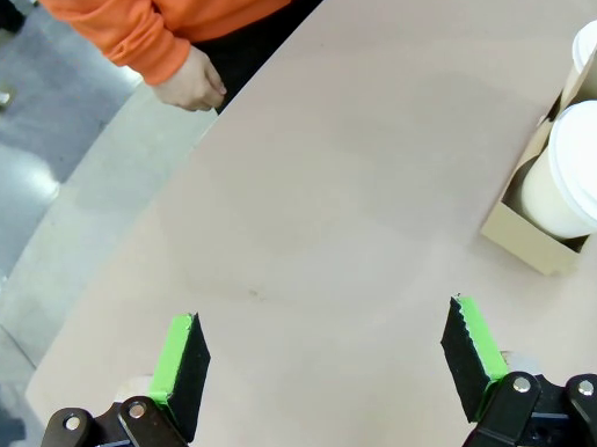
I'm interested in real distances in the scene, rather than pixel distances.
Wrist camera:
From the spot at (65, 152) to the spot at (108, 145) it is 0.28 m.
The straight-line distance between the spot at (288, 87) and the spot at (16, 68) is 2.57 m.
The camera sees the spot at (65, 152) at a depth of 1.78 m.
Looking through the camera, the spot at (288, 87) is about 0.49 m away.
